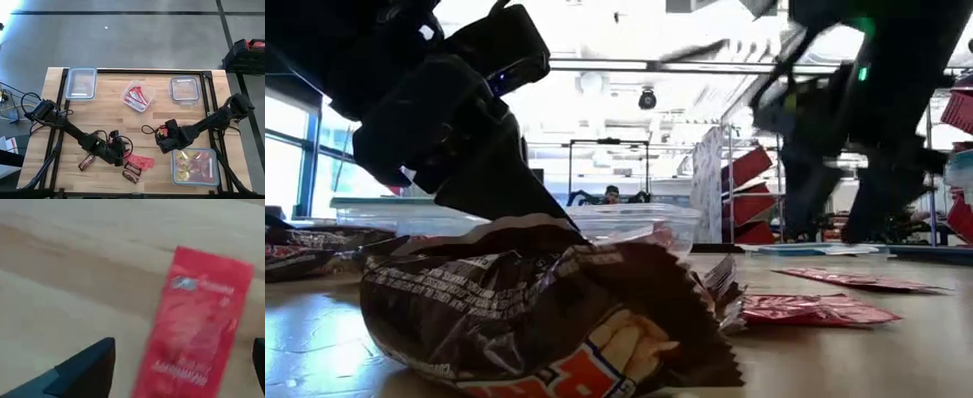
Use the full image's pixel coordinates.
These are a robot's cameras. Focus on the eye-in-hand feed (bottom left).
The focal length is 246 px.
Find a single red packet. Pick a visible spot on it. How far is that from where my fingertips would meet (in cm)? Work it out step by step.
Where the fingertips would meet: pixel (190, 349), depth ~ 10.9 cm
Single red packet: pixel (188, 349), depth ~ 14.2 cm
Forward = object depth - fingertip depth = 14.2 - 10.9 = 3.3 cm
Right of the fingertips ~ 0.2 cm
Down from the fingertips ~ 0.5 cm
Total distance = sqrt(forward**2 + right**2 + down**2) = sqrt(3.3**2 + 0.2**2 + 0.5**2) = 3.3 cm
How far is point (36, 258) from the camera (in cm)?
16.1
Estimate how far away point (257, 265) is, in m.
0.142
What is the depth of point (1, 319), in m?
0.160
